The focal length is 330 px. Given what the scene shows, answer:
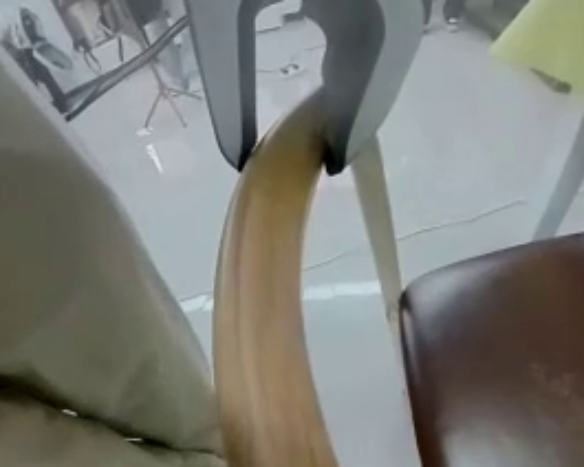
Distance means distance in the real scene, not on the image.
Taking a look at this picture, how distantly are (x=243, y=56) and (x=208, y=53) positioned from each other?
0.02m

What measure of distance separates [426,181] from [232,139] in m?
1.26

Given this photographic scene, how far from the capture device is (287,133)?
0.619 ft

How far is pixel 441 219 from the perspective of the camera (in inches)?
44.83

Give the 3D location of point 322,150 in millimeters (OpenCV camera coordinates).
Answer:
(17, -47, 195)

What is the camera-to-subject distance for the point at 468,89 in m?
1.84

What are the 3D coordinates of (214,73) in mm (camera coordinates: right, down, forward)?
(-37, -78, 165)

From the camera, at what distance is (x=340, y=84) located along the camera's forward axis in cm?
18.1

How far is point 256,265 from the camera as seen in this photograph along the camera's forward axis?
0.389 feet

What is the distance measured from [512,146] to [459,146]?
24.6cm

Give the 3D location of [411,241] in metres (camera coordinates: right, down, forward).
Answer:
(0.396, 0.013, 1.098)

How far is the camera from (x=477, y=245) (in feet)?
3.34

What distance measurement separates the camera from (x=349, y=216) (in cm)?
127.9

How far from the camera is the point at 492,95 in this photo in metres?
1.75

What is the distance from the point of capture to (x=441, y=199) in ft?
3.97

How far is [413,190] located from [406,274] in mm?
415
